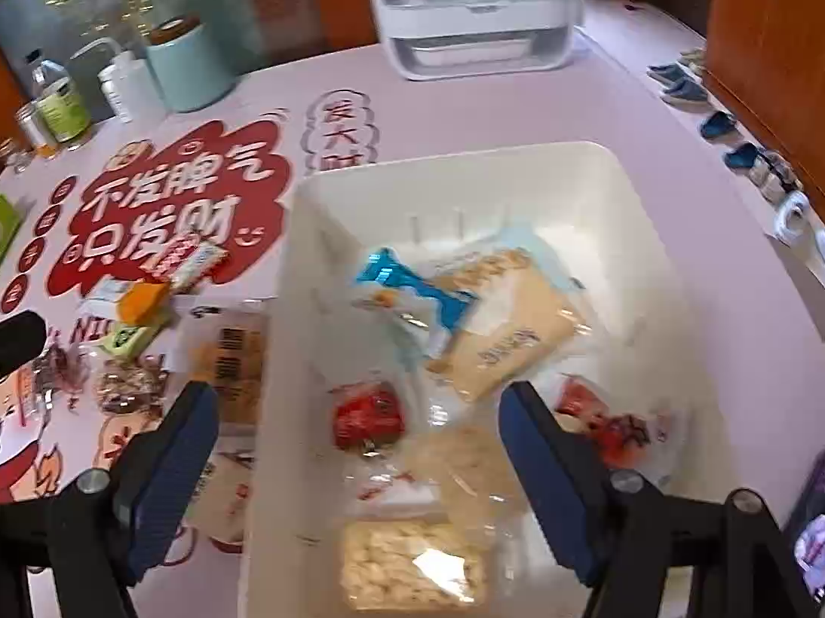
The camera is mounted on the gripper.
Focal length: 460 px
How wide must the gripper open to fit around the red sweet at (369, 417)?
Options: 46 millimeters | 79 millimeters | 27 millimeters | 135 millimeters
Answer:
46 millimeters
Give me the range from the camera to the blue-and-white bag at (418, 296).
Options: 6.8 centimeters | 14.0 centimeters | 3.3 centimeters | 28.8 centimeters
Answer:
28.8 centimeters
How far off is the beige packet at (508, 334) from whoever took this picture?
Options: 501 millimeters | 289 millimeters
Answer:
289 millimeters
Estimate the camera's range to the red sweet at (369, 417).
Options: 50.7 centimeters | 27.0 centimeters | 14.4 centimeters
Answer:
27.0 centimeters
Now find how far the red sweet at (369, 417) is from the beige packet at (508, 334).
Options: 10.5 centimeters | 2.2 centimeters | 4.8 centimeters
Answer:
10.5 centimeters
